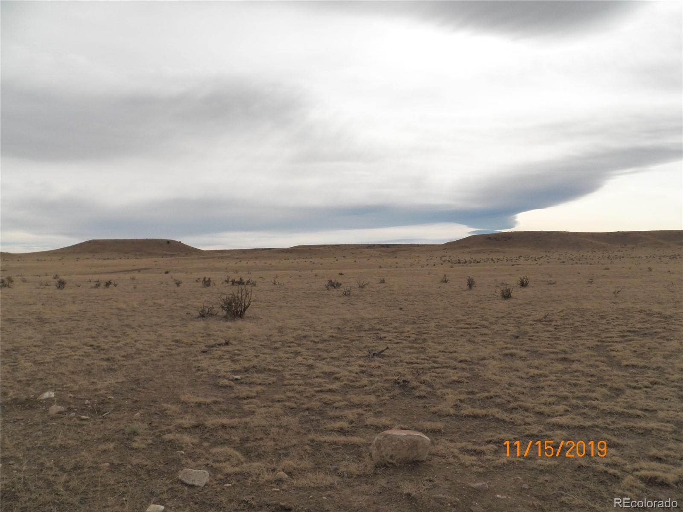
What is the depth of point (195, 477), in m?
3.833
